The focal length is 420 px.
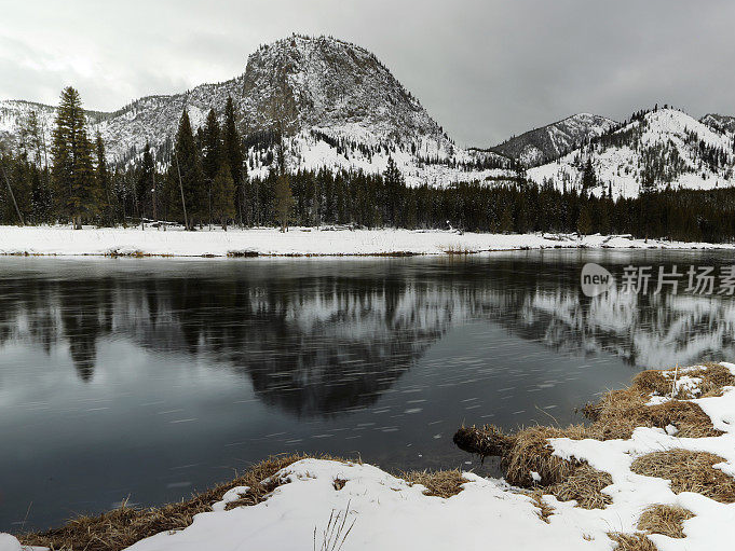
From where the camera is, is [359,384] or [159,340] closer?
[359,384]

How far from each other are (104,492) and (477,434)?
212 inches

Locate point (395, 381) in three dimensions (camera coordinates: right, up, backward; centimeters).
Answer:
(68, -252, -987)

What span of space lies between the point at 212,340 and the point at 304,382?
16.5ft

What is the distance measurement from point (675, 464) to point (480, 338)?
8785 millimetres

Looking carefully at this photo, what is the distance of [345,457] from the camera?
635 cm

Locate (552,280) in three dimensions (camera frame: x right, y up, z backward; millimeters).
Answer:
(13717, -420, -30266)

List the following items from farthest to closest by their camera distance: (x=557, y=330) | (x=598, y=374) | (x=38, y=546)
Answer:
(x=557, y=330)
(x=598, y=374)
(x=38, y=546)

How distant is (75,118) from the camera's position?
6026 cm

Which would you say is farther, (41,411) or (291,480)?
(41,411)

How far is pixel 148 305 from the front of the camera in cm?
1888

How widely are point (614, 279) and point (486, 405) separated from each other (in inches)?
1172

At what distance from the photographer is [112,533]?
13.1 ft

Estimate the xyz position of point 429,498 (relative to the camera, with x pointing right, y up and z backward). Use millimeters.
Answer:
(694, -2507, -4615)

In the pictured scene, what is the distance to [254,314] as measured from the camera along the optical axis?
692 inches

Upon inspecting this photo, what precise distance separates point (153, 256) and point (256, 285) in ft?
91.2

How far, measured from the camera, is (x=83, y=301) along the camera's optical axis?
1957 centimetres

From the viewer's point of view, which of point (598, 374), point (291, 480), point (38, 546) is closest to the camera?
point (38, 546)

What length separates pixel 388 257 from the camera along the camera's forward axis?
54179 mm

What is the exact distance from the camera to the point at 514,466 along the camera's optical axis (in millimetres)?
5857

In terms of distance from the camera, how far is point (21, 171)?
8285 cm

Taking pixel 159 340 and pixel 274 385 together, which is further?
pixel 159 340

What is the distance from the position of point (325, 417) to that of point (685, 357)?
1085 cm
